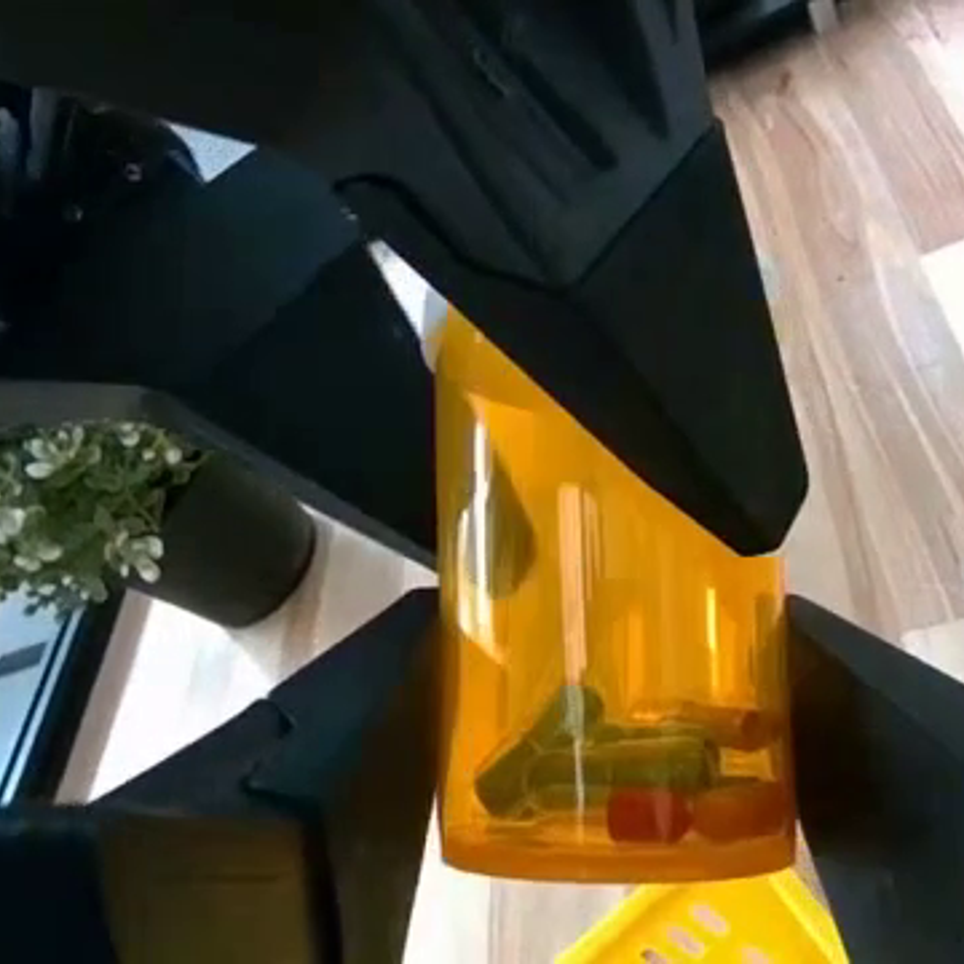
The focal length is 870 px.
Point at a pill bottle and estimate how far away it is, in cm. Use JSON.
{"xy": [619, 780], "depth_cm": 8.3}
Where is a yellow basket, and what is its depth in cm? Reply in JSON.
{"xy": [743, 922], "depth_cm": 17.3}
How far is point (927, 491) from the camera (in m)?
0.256
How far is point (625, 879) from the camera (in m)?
0.082
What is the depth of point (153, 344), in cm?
10.7
